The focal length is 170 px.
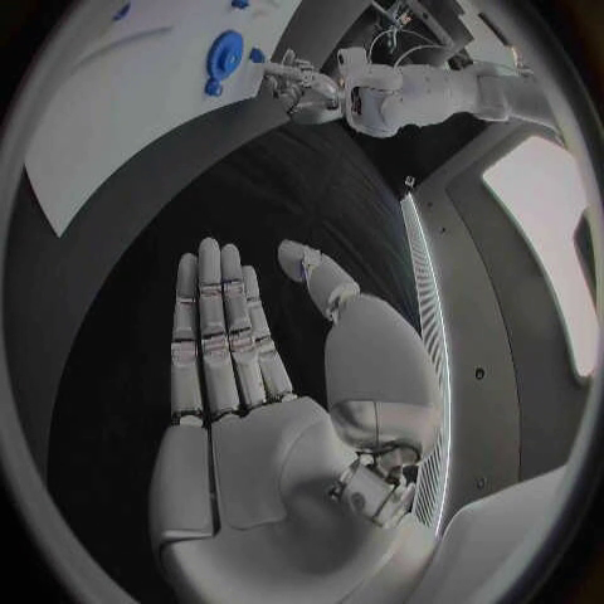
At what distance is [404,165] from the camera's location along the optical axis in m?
2.158

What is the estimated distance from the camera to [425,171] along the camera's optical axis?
6.849 ft

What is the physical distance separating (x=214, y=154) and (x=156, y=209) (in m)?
0.167

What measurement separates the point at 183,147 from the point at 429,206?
9.347ft

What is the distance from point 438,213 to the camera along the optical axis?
1692 mm

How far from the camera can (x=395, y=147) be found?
2.050 m

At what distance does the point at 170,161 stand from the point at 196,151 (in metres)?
0.070

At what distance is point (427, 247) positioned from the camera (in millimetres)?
1683

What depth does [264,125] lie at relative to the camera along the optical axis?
42.5 cm

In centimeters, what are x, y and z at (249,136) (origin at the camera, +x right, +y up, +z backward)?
(-13.9, 38.6, -39.4)

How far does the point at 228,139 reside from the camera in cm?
30.6

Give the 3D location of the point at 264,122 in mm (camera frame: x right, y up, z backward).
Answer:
(-102, 448, -412)

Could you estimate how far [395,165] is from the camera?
2187 mm

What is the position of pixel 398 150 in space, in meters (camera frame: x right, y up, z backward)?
(1.650, 1.982, -2.060)

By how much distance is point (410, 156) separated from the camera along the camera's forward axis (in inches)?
80.64
